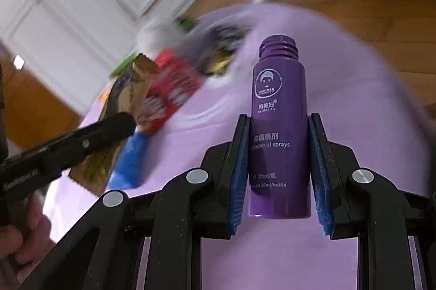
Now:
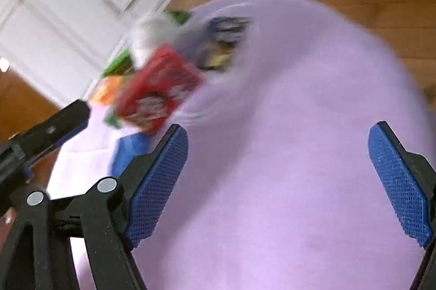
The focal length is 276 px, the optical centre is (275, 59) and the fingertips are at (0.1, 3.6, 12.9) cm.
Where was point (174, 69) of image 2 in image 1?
[175, 73]
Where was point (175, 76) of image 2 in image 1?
[175, 79]
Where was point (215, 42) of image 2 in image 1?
[216, 49]
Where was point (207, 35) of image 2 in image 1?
[209, 42]
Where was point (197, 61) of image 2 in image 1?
[199, 67]
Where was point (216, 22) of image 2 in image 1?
[218, 31]
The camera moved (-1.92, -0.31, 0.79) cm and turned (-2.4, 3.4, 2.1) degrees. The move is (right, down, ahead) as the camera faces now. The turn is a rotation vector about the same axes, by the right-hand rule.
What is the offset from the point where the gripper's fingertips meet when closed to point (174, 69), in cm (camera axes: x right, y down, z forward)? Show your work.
Same point in image 1: (175, 73)
Lens distortion: small
Without the rotation = (175, 73) rotated by (2.4, -3.4, -2.1) degrees = (157, 66)
Parallax in x = 157 − 174 = -17 px
Pixels from centre = 157 − 275 = -118 px
Depth = (focal length × move right − pixels from centre × move ahead) / parallax = (276 × (-1.92) − (-118) × 0.79) / (-17) = (-529.92 − (-93.22)) / (-17) = -436.7 / (-17) = 25.7 cm
Right of the camera ≈ -9.8 cm
Down from the camera ≈ 0.9 cm
Offset = (right, down, depth) − fingertips = (-9.8, 0.9, 25.7) − (0.1, 3.6, 12.9) = (-9.9, -2.7, 12.8) cm
Between the fingers? no
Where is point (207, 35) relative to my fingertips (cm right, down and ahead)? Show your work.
Same point in image 1: (209, 42)
Lens distortion: too large to triangulate
Estimated depth ≈ 31.6 cm
Right of the camera ≈ -7.9 cm
Down from the camera ≈ -2.9 cm
Offset = (right, down, depth) − fingertips = (-7.9, -2.9, 31.6) − (0.1, 3.6, 12.9) = (-8.0, -6.5, 18.7) cm
Between the fingers? no
